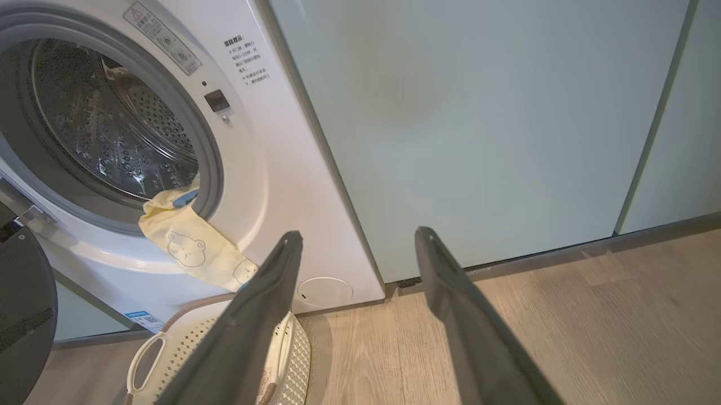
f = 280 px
Operator: What's the distance to the spot at pixel <644, 391> from the camera position?
Robot: 14.4 inches
Operator: Which is farther from the spot the photo was taken from, the spot at pixel <127, 248> or the washer located at <270, 169>?
Robot: the spot at pixel <127, 248>
Operator: What's the depth to the cabinets located at <479, 112>?
Robot: 12.7 inches
Operator: depth check: the spot at pixel <250, 253> vs the spot at pixel <571, 73>, which is farther
Robot: the spot at pixel <250, 253>
Operator: The spot at pixel <331, 259> — depth?
Robot: 19.0 inches
